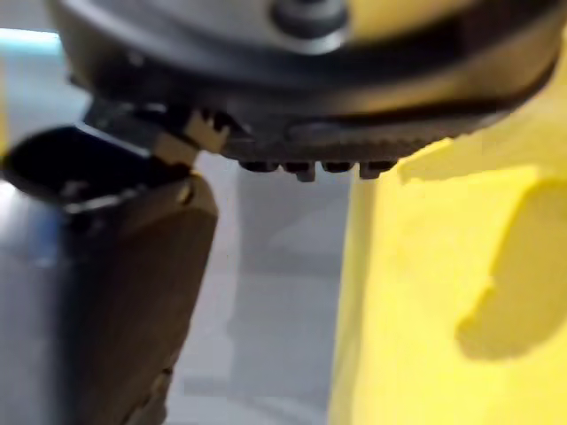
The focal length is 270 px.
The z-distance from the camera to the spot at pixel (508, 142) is 127 mm.
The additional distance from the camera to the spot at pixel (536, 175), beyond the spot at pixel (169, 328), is 45 mm.
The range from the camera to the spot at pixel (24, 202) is 38 mm.
